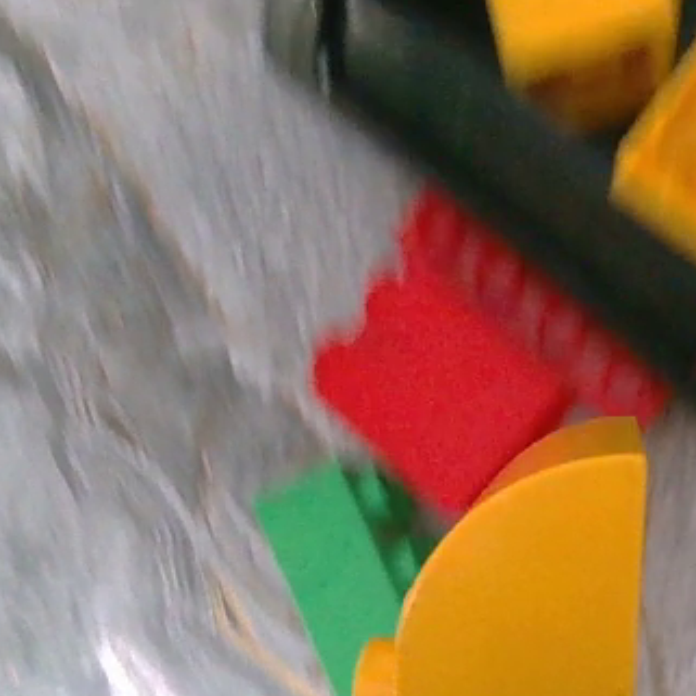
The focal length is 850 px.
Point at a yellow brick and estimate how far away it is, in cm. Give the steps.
Position in the image: (586, 22)
Edges: (497, 37), (675, 37)
Size in the image = 675 − 497 = 178 px
Physical size ≈ 3.3 cm
Depth = focal length × physical size / size in the image = 850 × 3.3 / 178 = 15.8 cm
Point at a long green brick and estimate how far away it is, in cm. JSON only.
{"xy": [350, 545], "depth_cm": 15.7}
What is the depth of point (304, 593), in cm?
15.9
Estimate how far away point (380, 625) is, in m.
0.155
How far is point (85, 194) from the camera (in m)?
0.204
